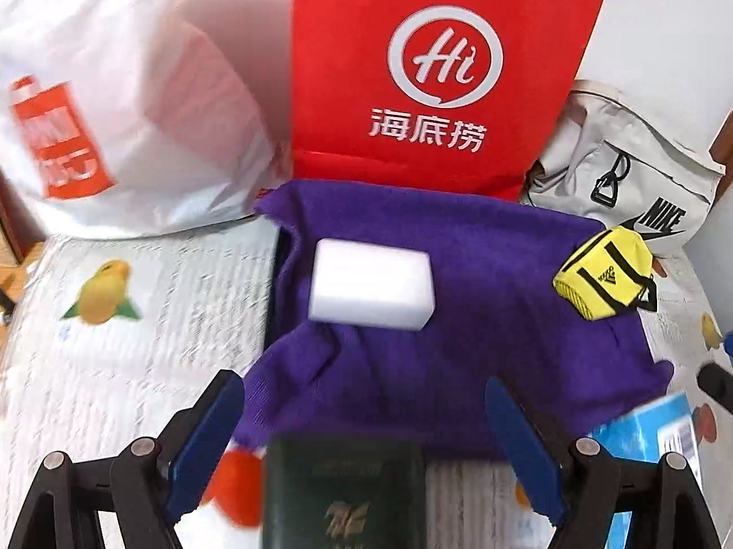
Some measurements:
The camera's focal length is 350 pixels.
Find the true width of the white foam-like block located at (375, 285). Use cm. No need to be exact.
About 6 cm across.
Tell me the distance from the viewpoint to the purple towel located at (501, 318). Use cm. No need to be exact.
Depth: 27 cm.
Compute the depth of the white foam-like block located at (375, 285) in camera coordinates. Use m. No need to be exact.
0.22 m from the camera.
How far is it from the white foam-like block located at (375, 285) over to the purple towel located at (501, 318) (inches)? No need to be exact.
Estimated: 5 in.
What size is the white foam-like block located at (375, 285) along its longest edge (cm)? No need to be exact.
That's around 8 cm.
